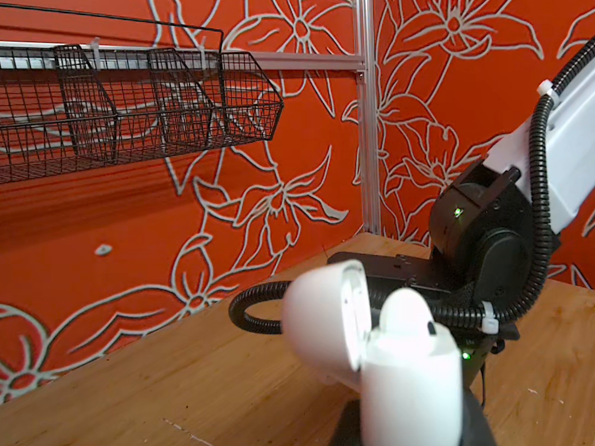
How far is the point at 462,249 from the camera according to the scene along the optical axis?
0.237 metres

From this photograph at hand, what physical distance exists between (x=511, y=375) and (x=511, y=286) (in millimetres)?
322

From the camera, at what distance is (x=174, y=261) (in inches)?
30.33

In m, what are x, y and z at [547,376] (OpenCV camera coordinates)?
(0.314, 0.185, 0.464)

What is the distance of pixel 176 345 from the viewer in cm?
68.2

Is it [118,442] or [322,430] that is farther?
[118,442]

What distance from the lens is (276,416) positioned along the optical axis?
1.668 feet

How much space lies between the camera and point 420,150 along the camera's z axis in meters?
0.909

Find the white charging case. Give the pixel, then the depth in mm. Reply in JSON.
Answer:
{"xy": [410, 403], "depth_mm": 73}

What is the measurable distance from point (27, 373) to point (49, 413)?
0.100 m

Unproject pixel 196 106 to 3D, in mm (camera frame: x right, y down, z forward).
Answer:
(-154, -180, 714)

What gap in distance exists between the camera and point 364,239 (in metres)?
0.975

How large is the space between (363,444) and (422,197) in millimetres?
913

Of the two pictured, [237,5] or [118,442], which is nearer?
[118,442]

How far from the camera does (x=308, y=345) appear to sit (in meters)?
0.087

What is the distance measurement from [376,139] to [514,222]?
804mm

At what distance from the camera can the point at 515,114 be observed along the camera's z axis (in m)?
0.714

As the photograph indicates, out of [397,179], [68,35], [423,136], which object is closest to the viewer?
[68,35]
